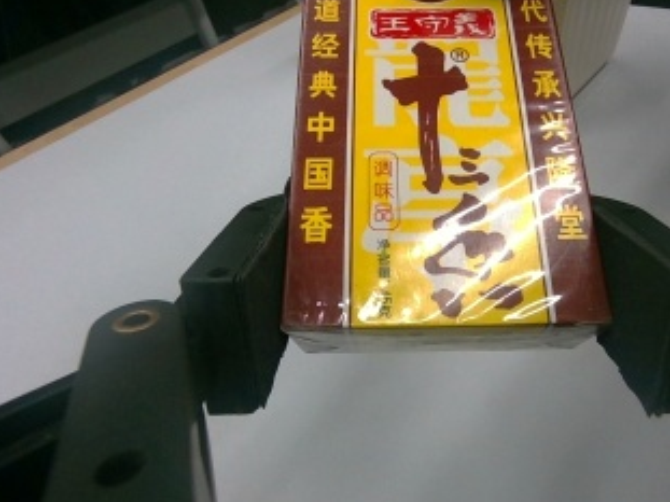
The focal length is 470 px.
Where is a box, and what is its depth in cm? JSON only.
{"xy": [442, 259], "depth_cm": 7.9}
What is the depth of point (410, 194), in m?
0.083
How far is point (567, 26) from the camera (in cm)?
26.8
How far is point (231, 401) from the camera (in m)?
0.071
